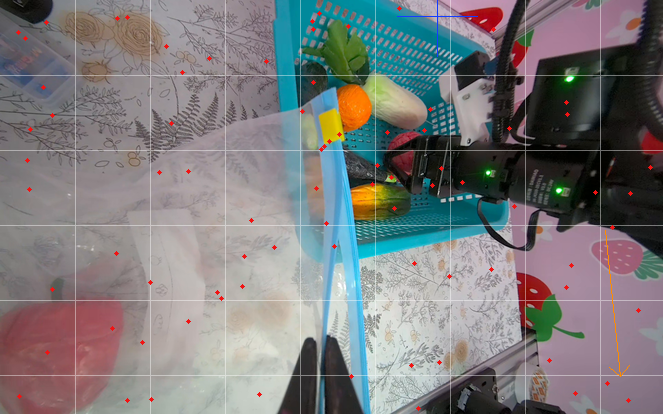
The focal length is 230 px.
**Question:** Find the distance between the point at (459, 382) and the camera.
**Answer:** approx. 438 millimetres

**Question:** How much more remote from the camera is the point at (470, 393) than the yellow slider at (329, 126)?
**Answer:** approx. 306 millimetres

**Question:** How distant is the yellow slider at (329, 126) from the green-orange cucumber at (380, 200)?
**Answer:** approx. 214 millimetres

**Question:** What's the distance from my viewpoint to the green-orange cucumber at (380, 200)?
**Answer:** approx. 315 millimetres

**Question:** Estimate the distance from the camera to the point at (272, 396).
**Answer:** approx. 278 millimetres

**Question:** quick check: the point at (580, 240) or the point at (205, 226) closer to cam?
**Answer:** the point at (205, 226)

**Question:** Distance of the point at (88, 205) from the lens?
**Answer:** approx. 213 millimetres

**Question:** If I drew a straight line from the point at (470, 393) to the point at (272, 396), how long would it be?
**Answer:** approx. 374 millimetres

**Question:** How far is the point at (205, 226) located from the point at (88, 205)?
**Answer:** approx. 98 millimetres

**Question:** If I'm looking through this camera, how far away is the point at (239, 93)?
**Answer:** approx. 283 millimetres

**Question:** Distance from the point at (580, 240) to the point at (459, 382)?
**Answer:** approx. 406 millimetres

